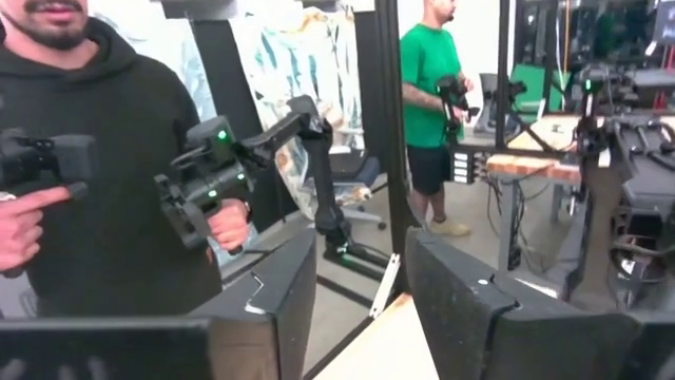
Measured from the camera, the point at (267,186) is 301.9cm away.
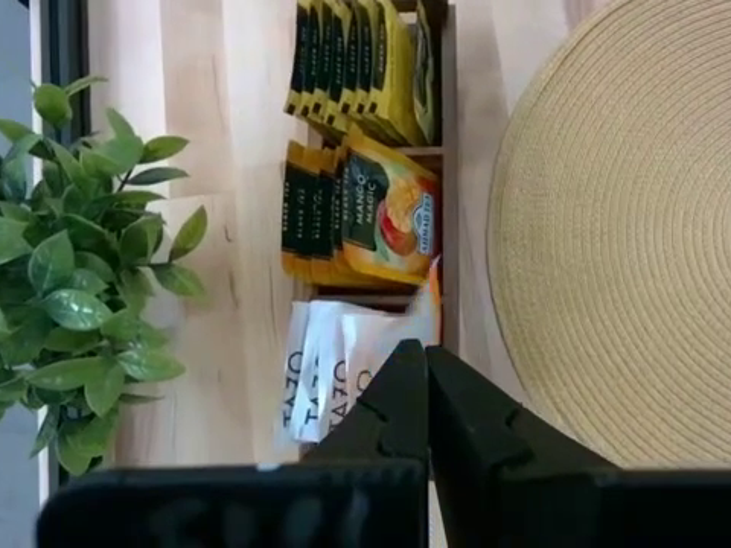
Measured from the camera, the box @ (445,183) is 25.3cm away.
